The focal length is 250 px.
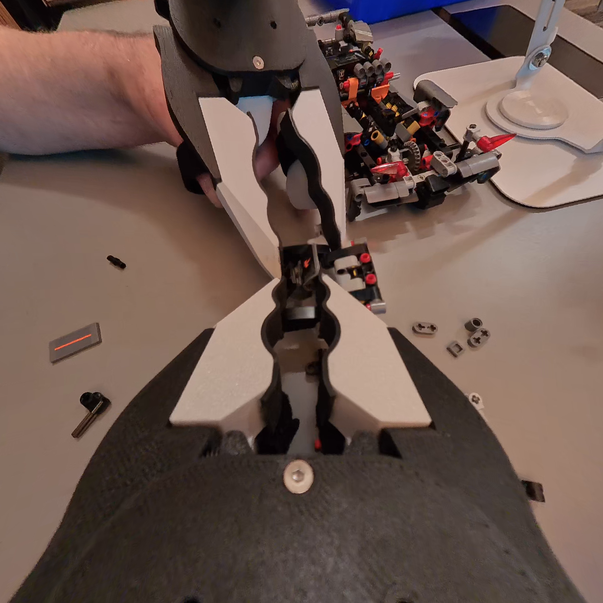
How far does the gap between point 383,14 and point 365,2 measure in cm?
3.8

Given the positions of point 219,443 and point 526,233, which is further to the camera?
point 526,233

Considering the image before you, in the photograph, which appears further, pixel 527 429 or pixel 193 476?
pixel 527 429

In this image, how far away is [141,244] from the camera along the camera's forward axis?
0.705ft

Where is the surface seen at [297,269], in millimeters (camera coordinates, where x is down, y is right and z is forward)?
(-19, -2, 152)

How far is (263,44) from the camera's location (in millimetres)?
134

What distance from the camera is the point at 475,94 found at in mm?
283

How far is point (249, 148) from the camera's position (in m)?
0.14

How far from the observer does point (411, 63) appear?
1.065ft

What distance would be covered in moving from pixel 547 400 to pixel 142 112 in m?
0.33

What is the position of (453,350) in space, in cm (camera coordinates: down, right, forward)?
(3.1, 9.8, 16.2)

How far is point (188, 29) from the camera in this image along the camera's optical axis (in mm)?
120

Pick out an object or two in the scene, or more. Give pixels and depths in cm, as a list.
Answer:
- sub-assembly (357,275): 15.4 cm
- large part-built car model (408,147): 21.7 cm

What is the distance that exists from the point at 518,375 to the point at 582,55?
442mm

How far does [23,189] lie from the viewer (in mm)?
251

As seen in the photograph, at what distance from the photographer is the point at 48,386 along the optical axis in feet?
0.55

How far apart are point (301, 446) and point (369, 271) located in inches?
4.28

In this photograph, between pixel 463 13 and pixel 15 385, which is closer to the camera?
pixel 15 385
